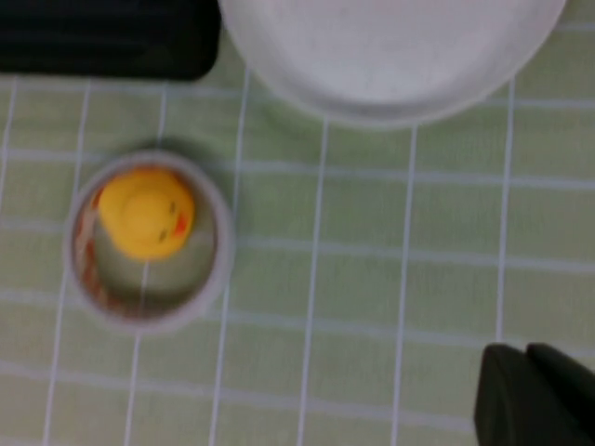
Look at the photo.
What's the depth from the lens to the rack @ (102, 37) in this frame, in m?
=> 0.300 meters
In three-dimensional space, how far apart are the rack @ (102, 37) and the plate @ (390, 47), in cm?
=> 15.4 centimeters
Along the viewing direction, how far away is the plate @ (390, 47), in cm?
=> 31.1 centimeters
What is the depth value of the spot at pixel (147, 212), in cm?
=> 28.0 centimeters
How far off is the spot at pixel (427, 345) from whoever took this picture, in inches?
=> 11.5 inches
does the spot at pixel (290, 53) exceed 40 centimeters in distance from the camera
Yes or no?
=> no
